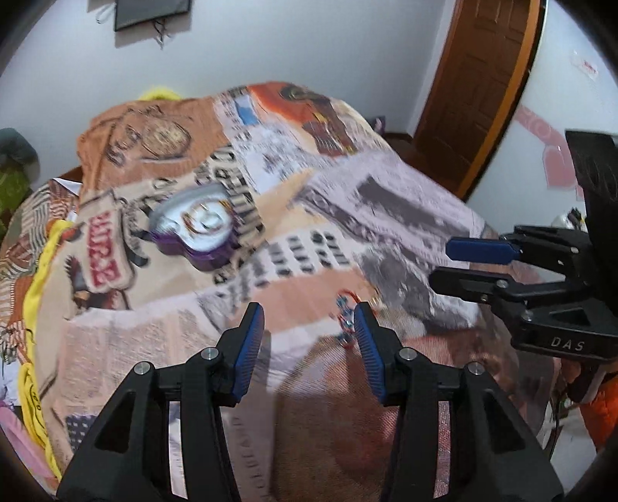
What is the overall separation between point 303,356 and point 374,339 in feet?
0.224

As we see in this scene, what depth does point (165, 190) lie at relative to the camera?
321 mm

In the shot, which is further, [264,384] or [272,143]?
[272,143]

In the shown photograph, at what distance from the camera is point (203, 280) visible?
21.7 centimetres

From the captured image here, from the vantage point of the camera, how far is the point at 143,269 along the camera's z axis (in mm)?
211

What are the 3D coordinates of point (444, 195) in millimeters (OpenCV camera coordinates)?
(215, -85, 329)

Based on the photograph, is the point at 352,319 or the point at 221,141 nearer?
the point at 352,319

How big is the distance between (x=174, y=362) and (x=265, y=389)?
90 millimetres

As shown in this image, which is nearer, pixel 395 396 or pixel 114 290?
pixel 395 396

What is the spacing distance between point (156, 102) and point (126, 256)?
1.781 feet

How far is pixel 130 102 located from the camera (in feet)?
1.371

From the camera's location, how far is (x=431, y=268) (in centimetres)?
20.9

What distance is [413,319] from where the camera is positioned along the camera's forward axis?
16.1 cm

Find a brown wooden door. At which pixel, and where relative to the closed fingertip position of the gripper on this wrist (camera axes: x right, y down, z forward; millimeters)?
[475, 89], offset (1234, -1219, 996)

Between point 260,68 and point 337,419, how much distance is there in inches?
58.77

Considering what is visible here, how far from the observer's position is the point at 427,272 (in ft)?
0.666

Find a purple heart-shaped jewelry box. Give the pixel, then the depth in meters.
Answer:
(195, 228), 0.225 meters

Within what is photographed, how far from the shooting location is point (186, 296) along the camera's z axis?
0.202 m

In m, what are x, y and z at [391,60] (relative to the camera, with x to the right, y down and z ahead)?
(0.608, -1.399, 1.269)

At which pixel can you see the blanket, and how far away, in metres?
(386,201), 0.296 metres
